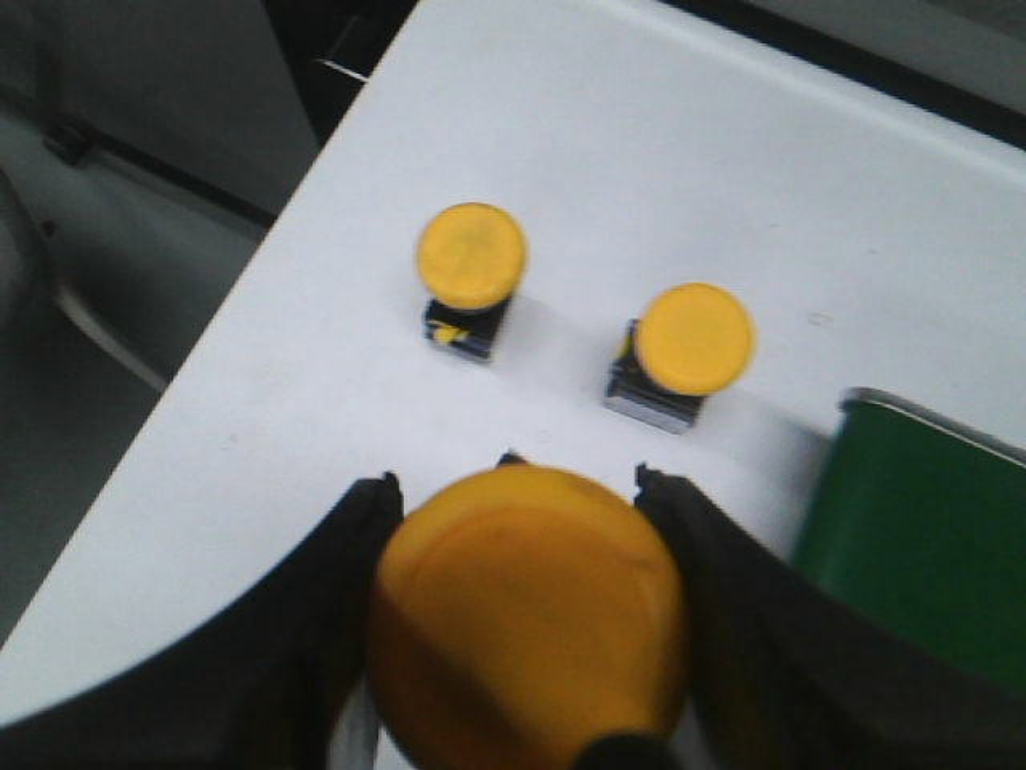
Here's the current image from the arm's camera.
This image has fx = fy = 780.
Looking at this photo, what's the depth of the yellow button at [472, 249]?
26.2 cm
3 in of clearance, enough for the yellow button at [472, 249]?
Yes
